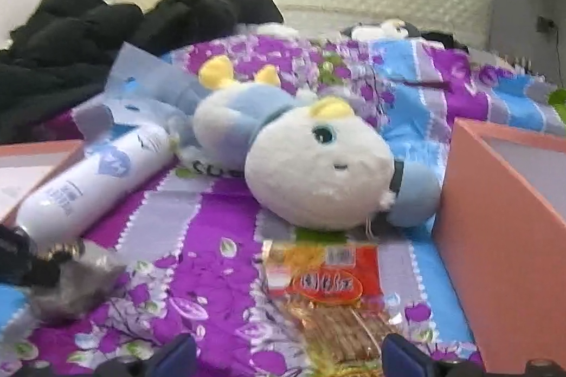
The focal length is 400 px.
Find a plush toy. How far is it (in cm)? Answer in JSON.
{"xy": [314, 162], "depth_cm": 31.7}
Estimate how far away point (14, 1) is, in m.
1.31
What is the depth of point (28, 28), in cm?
67.5
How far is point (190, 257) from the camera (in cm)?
32.3
